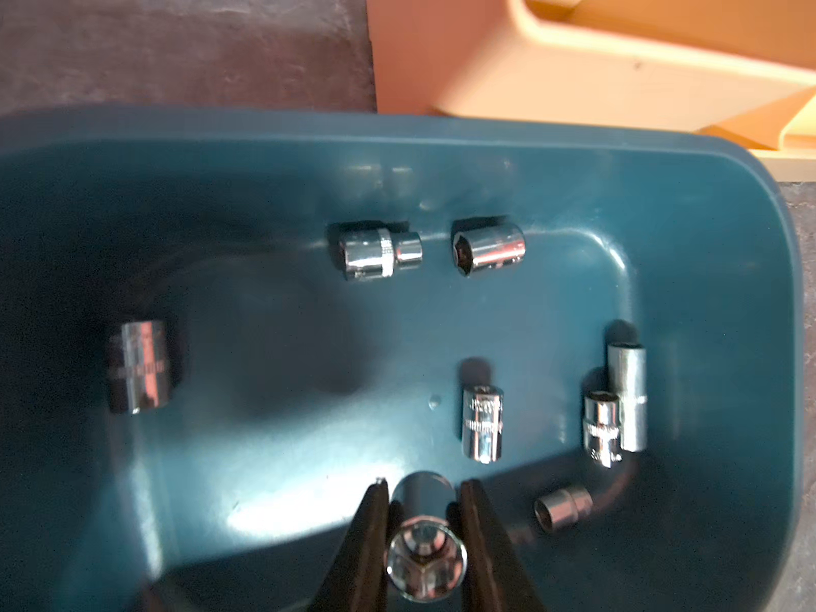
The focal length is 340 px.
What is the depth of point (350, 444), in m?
0.138
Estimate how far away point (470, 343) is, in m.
0.153
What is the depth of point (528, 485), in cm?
16.7
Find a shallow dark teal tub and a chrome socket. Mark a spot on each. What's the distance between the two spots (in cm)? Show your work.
Shallow dark teal tub: at (168, 213), depth ≈ 9.0 cm
Chrome socket: at (375, 251), depth ≈ 12.2 cm
Offset across the image ≈ 5.0 cm
Depth offset = 12.2 − 9.0 = 3.2 cm
Total distance = √(offset across the image² + depth offset²) = √(5.0² + 3.2²) = 5.9 cm
